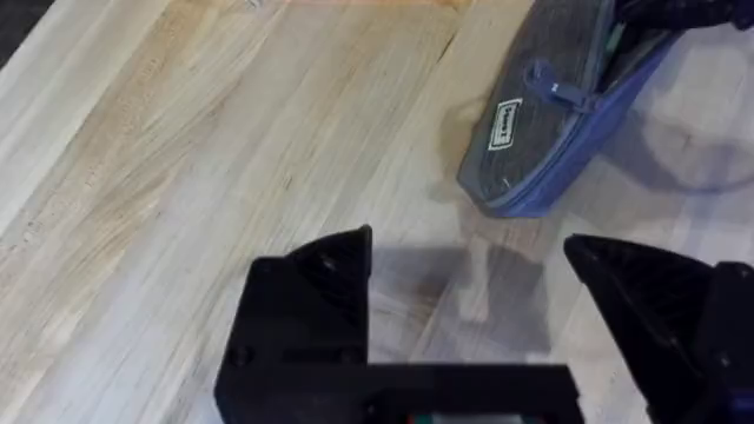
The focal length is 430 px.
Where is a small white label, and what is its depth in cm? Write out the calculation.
Location: (503, 130)
Opposite edges: (500, 148), (511, 100)
Size in pixels = sqrt((511 - 500)**2 + (148 - 100)**2) = 49 px
Actual size ~ 3.6 cm
Depth = focal length * actual size / size in pixels = 430 * 3.6 / 49 = 31.6 cm
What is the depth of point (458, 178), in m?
0.34
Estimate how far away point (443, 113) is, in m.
0.35
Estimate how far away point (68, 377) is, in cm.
31.3
